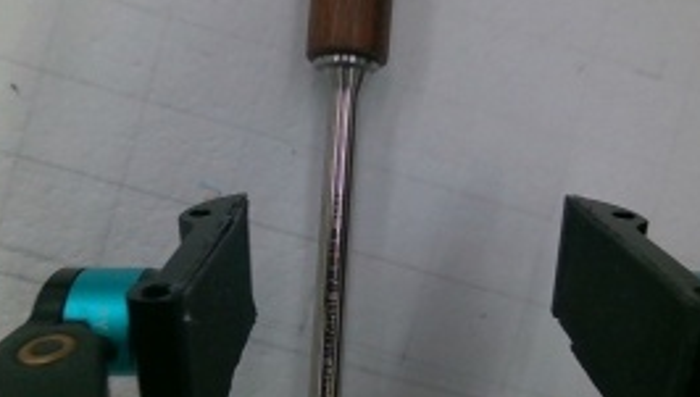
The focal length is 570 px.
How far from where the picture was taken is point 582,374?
0.429 feet

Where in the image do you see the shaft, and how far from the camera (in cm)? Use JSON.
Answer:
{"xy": [332, 290], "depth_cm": 12.3}

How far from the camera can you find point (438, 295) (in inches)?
5.10

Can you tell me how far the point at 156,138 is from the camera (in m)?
0.127

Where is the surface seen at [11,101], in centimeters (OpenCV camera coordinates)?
(-7.5, -2.1, 12.6)

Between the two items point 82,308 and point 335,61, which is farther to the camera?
point 335,61

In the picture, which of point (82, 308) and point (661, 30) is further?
point (661, 30)

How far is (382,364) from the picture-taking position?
0.129 metres

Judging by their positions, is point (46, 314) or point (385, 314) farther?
point (385, 314)

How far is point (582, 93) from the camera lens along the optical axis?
0.433 ft

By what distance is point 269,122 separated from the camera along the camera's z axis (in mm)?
129

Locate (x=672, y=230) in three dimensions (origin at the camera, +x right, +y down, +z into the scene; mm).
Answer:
(75, 7, 132)

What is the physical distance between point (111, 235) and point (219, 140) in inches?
1.25

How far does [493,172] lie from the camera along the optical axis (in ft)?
0.429

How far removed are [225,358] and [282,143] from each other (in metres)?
0.060

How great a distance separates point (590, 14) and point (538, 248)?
0.056 meters

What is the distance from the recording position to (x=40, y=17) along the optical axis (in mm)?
127
